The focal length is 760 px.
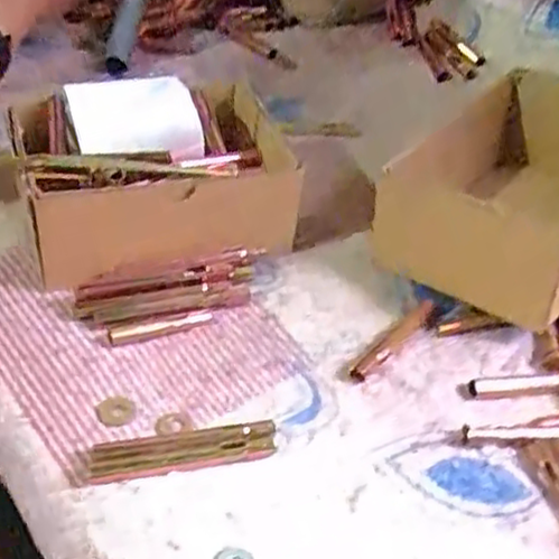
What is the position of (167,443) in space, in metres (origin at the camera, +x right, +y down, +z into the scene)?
(-0.063, 0.091, 0.416)

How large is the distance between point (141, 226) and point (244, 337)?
0.10 m

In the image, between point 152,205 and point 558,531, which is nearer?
point 558,531

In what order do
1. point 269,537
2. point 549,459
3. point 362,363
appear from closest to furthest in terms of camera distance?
1. point 269,537
2. point 549,459
3. point 362,363

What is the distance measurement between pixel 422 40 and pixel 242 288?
0.50 meters

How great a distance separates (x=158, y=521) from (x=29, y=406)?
0.365 feet

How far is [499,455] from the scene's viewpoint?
1.438 ft

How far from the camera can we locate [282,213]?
538mm

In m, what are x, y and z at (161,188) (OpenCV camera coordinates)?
(-0.074, -0.056, 0.486)

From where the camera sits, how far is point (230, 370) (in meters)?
0.47

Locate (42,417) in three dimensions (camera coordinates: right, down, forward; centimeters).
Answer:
(-13.8, 8.0, 42.9)

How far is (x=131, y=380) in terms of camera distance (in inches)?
17.86

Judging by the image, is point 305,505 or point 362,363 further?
point 362,363

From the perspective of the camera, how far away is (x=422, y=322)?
0.51 metres

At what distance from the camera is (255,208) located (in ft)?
1.72

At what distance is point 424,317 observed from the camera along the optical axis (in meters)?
0.51

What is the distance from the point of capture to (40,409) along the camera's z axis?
1.422 ft

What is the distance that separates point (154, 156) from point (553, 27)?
460 millimetres

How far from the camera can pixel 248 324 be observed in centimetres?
50.2

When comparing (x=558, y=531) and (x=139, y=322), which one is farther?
(x=139, y=322)

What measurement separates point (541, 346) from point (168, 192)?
0.839 feet

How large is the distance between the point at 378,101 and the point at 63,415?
1.410 ft

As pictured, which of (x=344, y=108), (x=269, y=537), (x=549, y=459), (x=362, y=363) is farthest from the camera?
(x=344, y=108)
